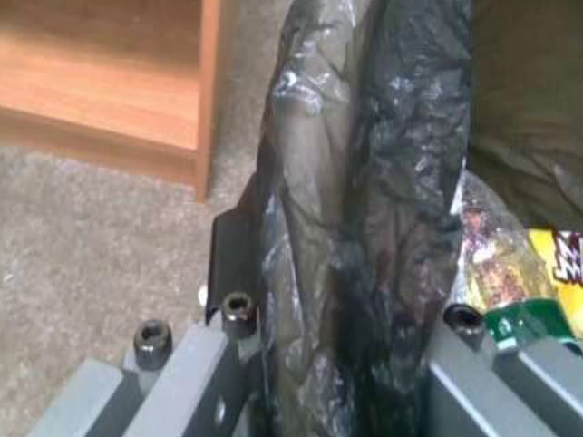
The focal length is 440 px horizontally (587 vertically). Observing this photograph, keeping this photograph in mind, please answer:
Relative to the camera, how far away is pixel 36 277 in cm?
45.2

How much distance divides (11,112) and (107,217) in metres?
0.135

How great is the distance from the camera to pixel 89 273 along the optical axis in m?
0.468

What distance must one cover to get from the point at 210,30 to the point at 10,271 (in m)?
0.298

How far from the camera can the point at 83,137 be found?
0.494 m

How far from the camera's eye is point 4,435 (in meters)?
0.391

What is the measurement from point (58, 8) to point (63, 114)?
0.438 ft

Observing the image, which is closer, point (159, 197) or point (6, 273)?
point (6, 273)

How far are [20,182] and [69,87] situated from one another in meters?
0.107

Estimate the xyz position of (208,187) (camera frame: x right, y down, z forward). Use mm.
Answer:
(-103, -30, 545)

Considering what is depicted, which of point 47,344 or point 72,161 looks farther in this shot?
point 72,161

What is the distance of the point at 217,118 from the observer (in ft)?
1.659

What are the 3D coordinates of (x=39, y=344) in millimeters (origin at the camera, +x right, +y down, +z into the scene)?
(-256, 96, 427)

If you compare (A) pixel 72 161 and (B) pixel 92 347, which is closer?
(B) pixel 92 347

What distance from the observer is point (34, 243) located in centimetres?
46.6

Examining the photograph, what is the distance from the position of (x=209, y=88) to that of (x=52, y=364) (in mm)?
260

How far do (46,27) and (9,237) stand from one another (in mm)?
196

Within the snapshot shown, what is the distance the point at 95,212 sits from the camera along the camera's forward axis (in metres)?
0.497

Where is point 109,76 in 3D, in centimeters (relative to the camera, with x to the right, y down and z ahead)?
(-21.2, -12.4, 49.0)

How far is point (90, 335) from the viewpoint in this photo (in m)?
0.443

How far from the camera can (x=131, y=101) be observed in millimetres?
482
